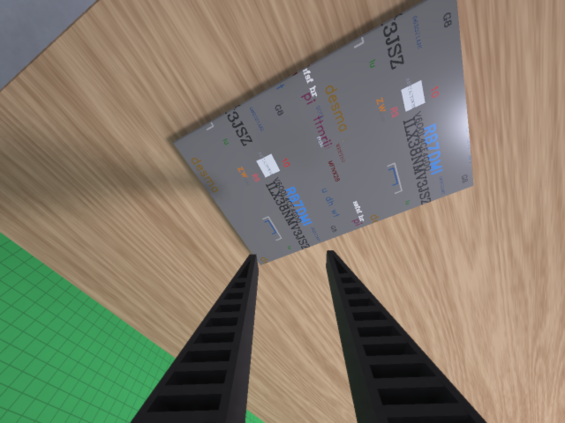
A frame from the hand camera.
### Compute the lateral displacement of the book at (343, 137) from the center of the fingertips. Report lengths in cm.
For the book at (343, 137): 4.1cm to the right.

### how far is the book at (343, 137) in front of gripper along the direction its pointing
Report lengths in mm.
77mm ahead.

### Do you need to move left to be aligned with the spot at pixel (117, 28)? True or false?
True

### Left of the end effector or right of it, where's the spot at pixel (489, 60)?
I'm going with right.

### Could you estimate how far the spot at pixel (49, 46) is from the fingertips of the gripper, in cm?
About 21.1cm.

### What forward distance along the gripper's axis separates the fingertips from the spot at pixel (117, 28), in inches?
I'd say 3.5in.

